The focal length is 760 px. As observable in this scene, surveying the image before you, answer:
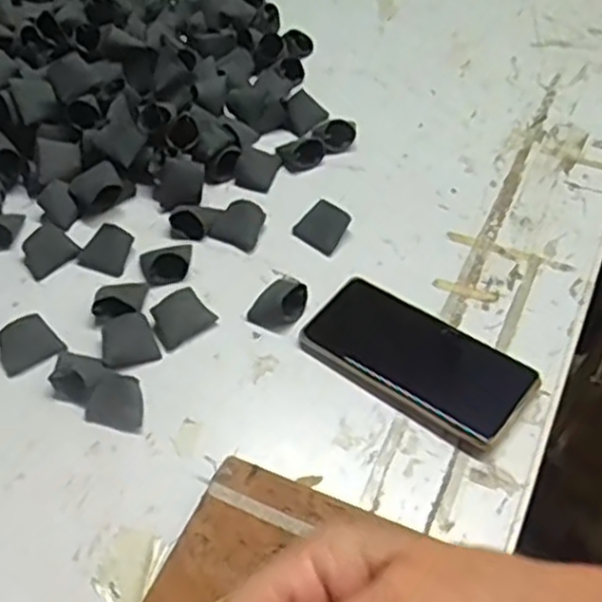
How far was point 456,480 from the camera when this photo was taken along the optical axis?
0.495m

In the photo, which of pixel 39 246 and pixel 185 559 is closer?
pixel 185 559

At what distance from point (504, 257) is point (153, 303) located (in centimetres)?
28.4

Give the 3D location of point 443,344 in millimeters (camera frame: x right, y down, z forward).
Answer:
(104, 32, 556)

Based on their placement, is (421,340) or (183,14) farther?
(183,14)

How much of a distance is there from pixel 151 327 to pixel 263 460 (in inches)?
5.57

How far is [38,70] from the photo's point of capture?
0.704m

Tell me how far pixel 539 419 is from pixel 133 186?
15.97 inches

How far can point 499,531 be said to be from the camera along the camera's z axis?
475 mm

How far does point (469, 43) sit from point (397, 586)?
2.318ft

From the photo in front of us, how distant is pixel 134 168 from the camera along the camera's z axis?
26.62 inches

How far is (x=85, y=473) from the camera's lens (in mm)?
508

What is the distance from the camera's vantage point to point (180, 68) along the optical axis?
0.718 meters

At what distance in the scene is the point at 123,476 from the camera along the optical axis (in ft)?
1.662

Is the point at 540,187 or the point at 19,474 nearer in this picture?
the point at 19,474

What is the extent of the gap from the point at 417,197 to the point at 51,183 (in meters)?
0.322

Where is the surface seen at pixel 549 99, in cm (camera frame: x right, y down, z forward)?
(24.1, -19.6, 74.2)

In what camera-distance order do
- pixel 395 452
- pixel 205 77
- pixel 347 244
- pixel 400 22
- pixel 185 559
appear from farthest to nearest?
1. pixel 400 22
2. pixel 205 77
3. pixel 347 244
4. pixel 395 452
5. pixel 185 559

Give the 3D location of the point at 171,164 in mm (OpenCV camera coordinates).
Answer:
(-116, -121, 674)

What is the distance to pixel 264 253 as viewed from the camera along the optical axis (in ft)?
2.088

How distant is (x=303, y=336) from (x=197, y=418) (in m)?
0.099

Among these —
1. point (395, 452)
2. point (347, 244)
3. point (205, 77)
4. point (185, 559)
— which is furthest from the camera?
point (205, 77)

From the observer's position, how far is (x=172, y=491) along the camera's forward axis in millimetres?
498
